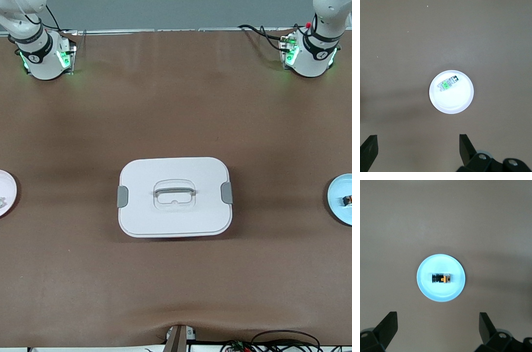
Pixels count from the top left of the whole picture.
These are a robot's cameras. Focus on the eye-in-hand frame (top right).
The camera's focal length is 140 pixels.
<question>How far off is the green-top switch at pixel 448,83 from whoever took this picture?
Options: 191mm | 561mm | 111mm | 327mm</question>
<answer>561mm</answer>
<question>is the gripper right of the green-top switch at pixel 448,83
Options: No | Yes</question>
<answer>No</answer>
